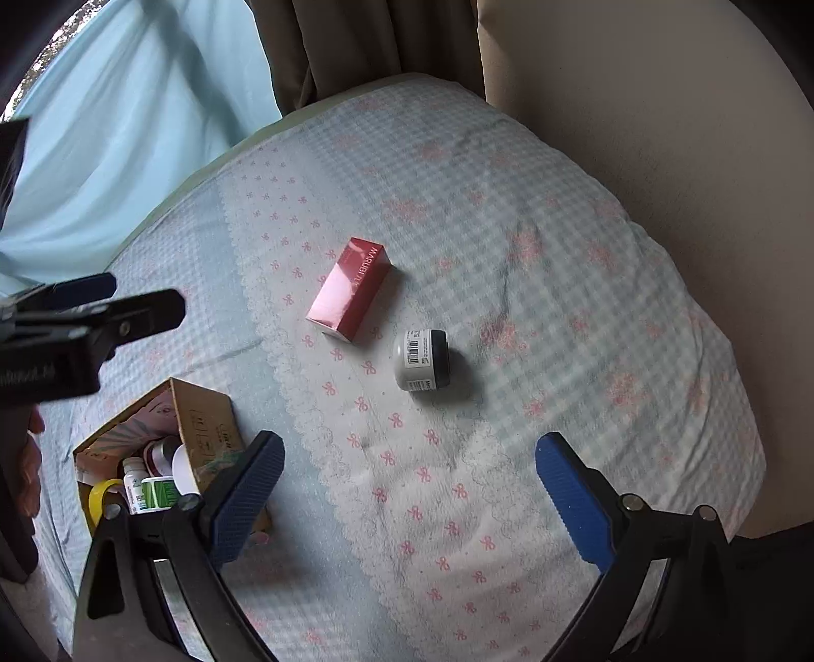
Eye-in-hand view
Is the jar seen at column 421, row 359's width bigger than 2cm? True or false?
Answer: true
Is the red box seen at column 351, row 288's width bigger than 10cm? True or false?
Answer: false
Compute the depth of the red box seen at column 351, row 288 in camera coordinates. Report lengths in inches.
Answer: approx. 12.1in
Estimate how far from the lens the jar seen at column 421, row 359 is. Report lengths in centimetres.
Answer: approx. 26.6cm
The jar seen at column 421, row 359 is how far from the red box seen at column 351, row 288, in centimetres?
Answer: approx. 10.6cm
